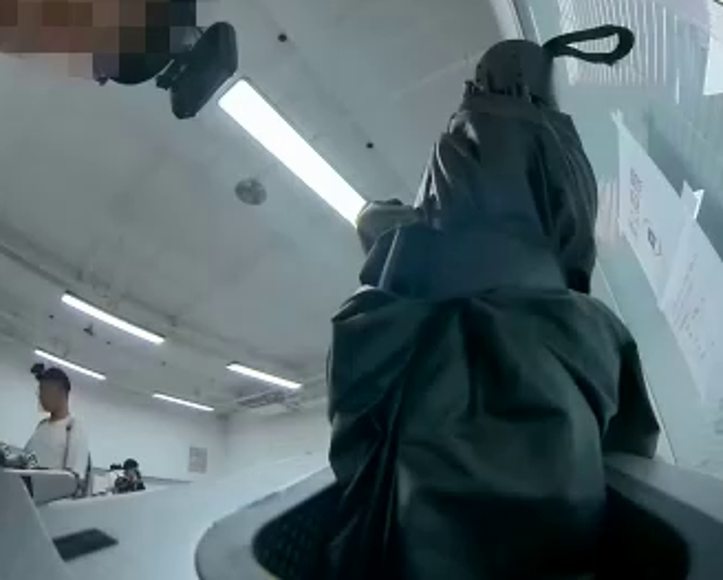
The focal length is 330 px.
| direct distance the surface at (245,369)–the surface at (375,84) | 3.70 m |
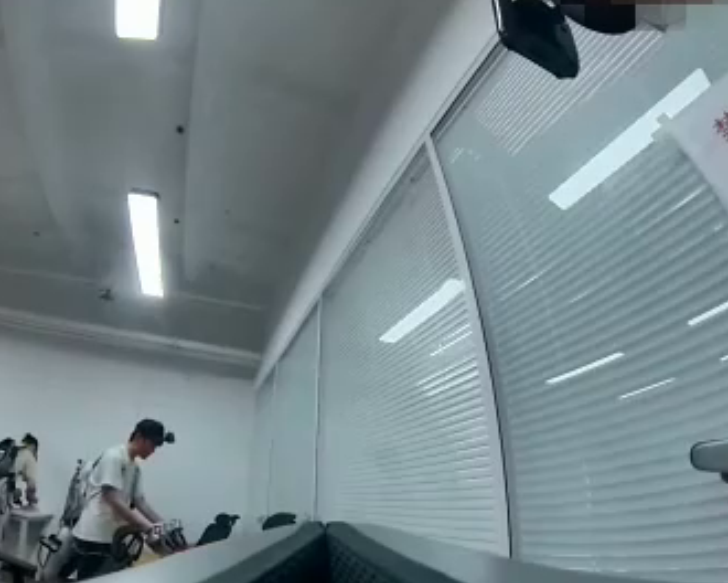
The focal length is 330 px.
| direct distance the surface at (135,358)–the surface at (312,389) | 2.80 m |
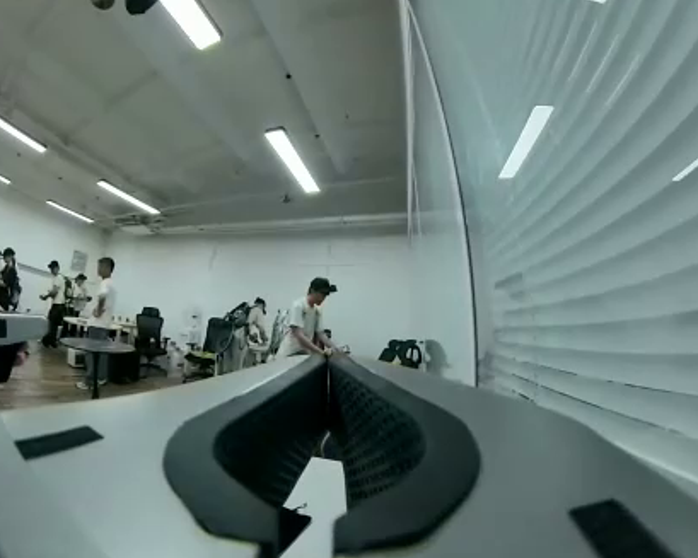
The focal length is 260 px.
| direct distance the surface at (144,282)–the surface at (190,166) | 2.91 m |
